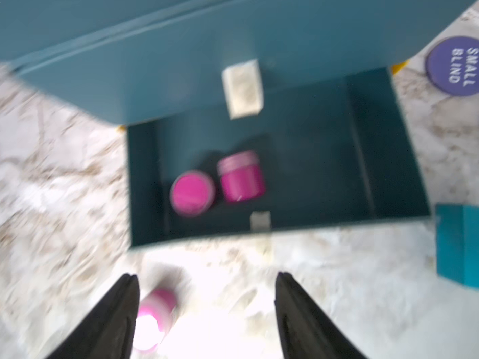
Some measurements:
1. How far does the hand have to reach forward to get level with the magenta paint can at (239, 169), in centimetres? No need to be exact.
9
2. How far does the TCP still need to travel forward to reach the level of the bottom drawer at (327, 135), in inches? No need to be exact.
5
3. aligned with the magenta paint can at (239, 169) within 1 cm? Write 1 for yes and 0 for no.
0
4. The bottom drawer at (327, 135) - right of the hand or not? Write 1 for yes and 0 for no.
1
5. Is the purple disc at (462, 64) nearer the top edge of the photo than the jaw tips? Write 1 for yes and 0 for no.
1
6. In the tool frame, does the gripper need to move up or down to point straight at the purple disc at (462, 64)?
up
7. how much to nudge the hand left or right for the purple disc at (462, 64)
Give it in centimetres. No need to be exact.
right by 21
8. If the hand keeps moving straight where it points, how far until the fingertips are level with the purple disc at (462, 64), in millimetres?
137
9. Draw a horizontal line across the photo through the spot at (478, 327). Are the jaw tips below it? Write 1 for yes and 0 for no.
0
